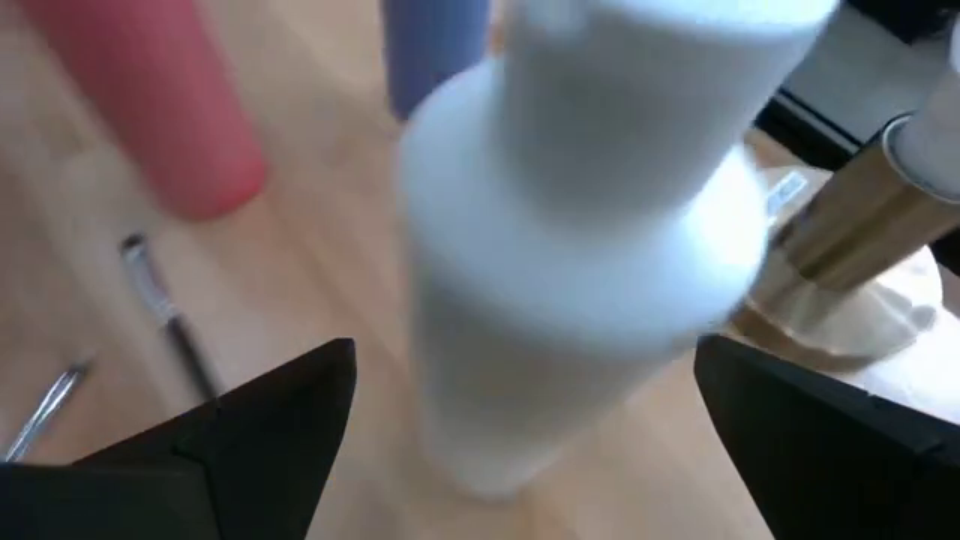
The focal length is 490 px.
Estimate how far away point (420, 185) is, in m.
0.06
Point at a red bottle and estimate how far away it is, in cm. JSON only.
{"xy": [131, 45], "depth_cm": 14.5}
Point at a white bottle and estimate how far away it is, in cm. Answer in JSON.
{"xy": [581, 189], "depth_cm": 4.9}
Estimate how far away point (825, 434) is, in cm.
7.1
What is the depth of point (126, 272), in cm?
19.3
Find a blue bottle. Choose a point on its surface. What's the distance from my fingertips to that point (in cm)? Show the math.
Where the fingertips would meet: pixel (537, 352), depth ≈ 10.9 cm
Blue bottle: pixel (435, 29), depth ≈ 20.4 cm
Forward = object depth - fingertip depth = 20.4 - 10.9 = 9.5 cm
Right of the fingertips ≈ -3.4 cm
Down from the fingertips ≈ -12.0 cm
Straight-line distance = sqrt(forward^2 + right^2 + down^2) = sqrt(9.5^2 + (-3.4)^2 + (-12.0)^2) = 15.7 cm
